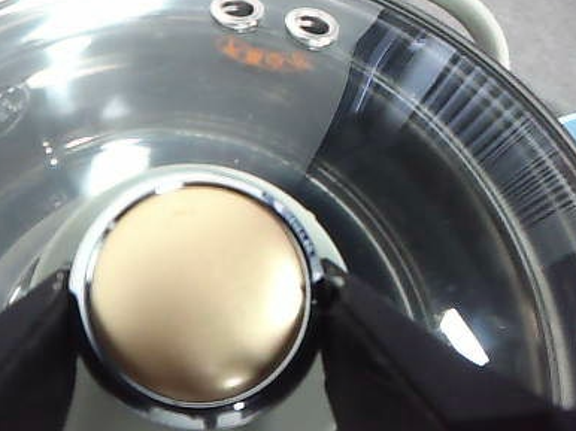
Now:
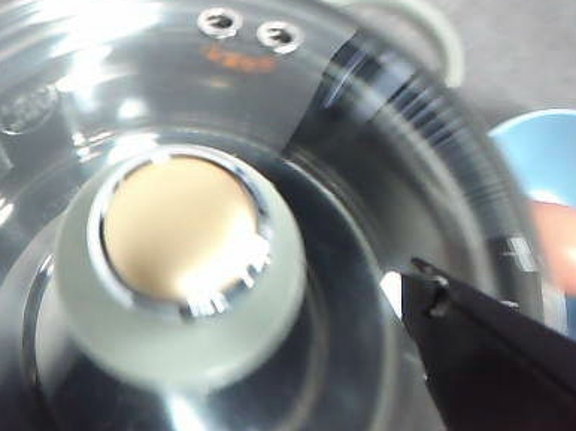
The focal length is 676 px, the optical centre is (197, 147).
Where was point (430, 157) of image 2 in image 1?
[483, 172]
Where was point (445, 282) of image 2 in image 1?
on the gripper
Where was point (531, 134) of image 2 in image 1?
hidden
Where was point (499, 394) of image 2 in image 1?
on the gripper
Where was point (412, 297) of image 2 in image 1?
on the gripper
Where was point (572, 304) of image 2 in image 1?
out of view
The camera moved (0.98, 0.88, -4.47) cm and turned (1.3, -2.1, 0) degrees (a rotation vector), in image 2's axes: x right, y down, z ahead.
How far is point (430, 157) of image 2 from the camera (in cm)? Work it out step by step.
In image 1: (483, 172)
Lens distortion: small
Without the rotation = (483, 172) rotated by (-1.3, 2.1, 0) degrees = (513, 188)
Disparity in x = 513 - 430 = 83 px
Pixels from centre = 513 - 197 = 316 px
Depth = (focal length * move right - pixels from centre * move ahead) / disparity = (676 * 0.98 - 316 * (-4.47)) / 83 = (662.48 - (-1412.52)) / 83 = 2075 / 83 = 25.0 cm
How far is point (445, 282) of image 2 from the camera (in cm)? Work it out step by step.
In image 1: it moves with the camera, so can't triangulate
Depth by eye: about 11.7 cm
